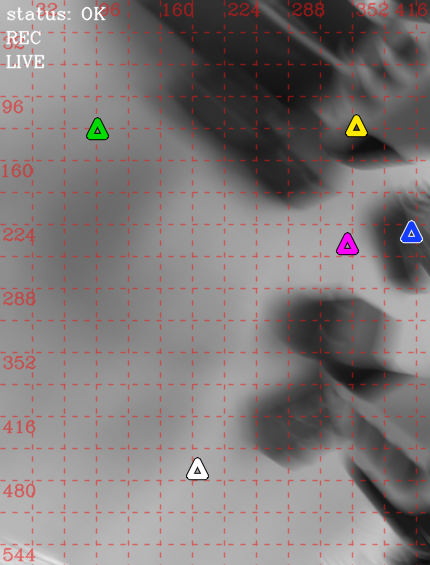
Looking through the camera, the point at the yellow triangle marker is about 6.7 cm away.
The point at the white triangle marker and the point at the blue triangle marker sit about 18.9 cm from each other.
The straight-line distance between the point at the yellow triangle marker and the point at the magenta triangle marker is 11.0 cm.
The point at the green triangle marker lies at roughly 12.0 cm from the camera.
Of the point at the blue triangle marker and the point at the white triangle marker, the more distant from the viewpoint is the point at the blue triangle marker.
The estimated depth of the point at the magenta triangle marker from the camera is 16.6 cm.
